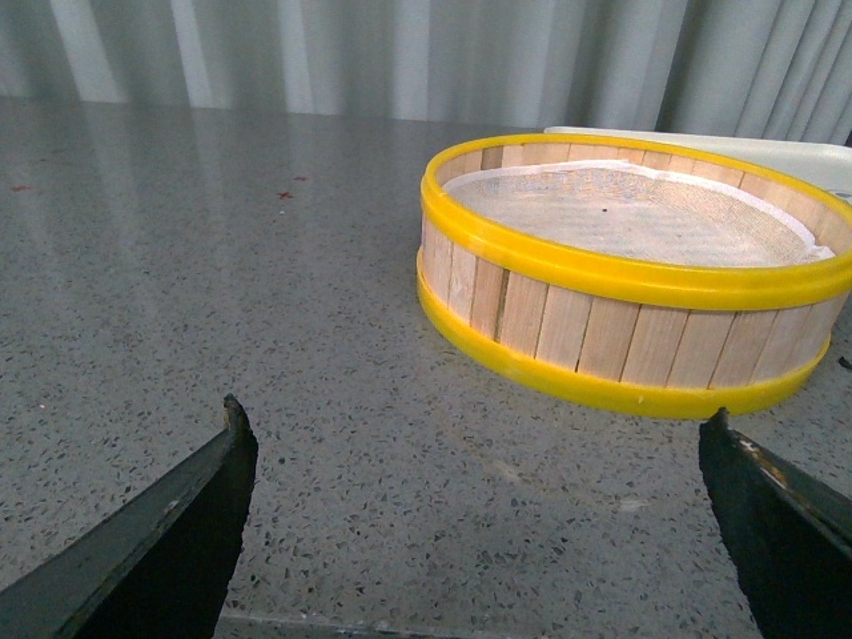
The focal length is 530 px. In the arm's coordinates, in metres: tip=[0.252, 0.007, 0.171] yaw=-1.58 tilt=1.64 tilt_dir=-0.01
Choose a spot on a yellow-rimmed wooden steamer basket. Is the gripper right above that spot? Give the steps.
Yellow-rimmed wooden steamer basket: pixel (595, 329)
Spot straight below the gripper: below the picture
Offset right in the picture ~ 0.060 m
Offset up in the picture ~ 0.107 m
Picture right, in the arm's axes = (cos(yaw), sin(yaw)) = (cos(-1.58), sin(-1.58)) = (-0.009, -1.000)
Picture up, in the arm's axes = (-sin(yaw), cos(yaw)) = (1.000, -0.009)
Move = offset right * picture right + offset up * picture up = 0.060 * (-0.009, -1.000) + 0.107 * (1.000, -0.009) = (0.106, -0.061) m
Target = tip + move = (0.252, 0.007) + (0.106, -0.061) = (0.358, -0.054) m
Distance to move = sqrt(0.106**2 + (-0.061)**2) = 0.122 m
Lined up (within 0.02 m)? 0.122 >= 0.02, so no
